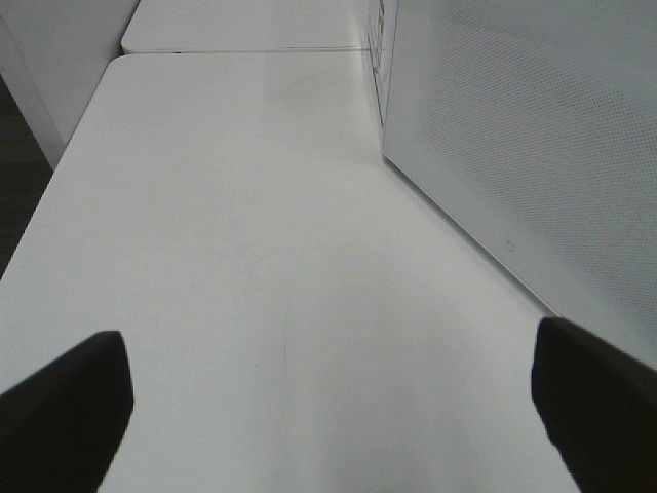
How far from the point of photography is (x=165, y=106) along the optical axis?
61.9 cm

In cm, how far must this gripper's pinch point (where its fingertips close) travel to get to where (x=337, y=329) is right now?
29.3

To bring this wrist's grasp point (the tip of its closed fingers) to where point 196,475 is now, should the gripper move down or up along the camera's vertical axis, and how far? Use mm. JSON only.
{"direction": "down", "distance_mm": 133}

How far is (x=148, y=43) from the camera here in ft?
2.353

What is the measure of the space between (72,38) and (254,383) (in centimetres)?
45.9

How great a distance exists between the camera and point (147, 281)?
44.2 cm

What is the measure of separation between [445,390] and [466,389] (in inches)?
0.63

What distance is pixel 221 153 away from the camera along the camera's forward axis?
55.8cm

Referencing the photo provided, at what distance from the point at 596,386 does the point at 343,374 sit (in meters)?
0.301

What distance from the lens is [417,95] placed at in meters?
0.457

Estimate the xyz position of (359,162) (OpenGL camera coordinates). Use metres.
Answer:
(0.036, 0.066, -0.545)

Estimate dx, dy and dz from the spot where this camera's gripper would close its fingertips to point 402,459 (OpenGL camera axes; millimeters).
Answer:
(51, -126, -220)

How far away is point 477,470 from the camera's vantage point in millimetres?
336

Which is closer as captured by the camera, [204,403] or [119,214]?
[204,403]

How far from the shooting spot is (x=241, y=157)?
1.817ft

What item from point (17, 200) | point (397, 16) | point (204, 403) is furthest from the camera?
point (17, 200)

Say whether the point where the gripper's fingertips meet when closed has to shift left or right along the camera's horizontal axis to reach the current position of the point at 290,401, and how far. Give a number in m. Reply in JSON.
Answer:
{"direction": "left", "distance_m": 0.027}

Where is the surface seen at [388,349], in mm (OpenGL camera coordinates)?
(48, -98, -396)

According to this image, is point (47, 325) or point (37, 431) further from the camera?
point (47, 325)

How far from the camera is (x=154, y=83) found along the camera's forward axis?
0.651m

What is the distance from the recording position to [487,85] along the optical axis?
0.380 metres

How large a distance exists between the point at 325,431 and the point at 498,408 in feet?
0.408

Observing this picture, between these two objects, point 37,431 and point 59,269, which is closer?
point 37,431

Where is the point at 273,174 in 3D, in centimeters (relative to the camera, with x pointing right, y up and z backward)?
(-5.6, 5.3, -53.6)

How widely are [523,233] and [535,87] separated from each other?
120 millimetres

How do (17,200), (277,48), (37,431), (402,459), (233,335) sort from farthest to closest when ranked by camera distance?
1. (17,200)
2. (277,48)
3. (233,335)
4. (402,459)
5. (37,431)

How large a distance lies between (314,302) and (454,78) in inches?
8.46
